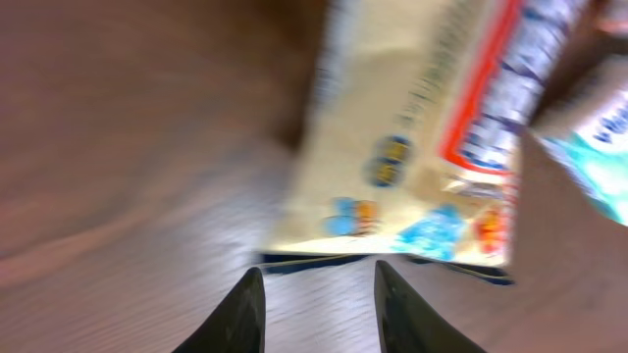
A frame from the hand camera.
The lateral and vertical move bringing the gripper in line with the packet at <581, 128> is 0.122 m to the right and 0.031 m up.
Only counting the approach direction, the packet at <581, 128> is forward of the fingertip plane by 0.067 m.
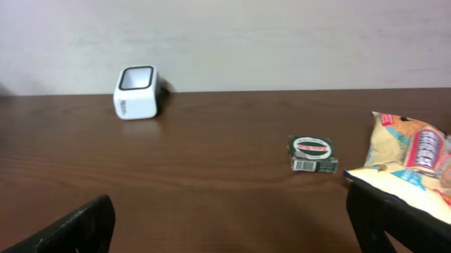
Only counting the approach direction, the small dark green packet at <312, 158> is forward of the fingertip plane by 0.213 m.
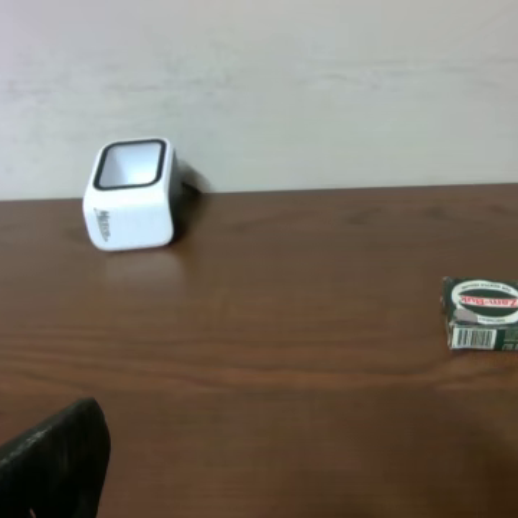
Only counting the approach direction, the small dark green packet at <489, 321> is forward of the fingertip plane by 0.218 m.
